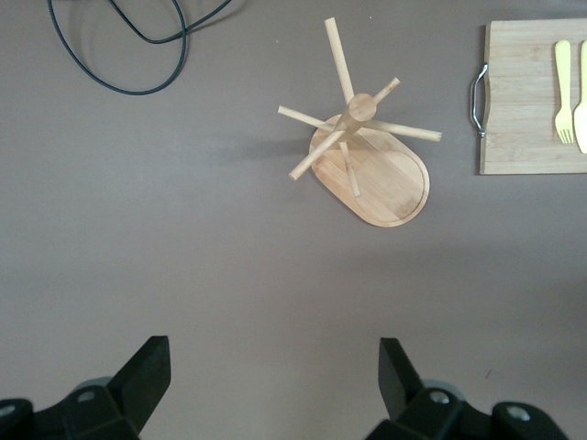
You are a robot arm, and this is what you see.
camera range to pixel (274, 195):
60.5 cm
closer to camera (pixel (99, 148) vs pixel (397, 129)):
Pixel (397, 129)
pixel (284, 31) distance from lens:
57.4 cm
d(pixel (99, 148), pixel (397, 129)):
50.0 cm
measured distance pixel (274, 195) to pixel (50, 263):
41.5 cm
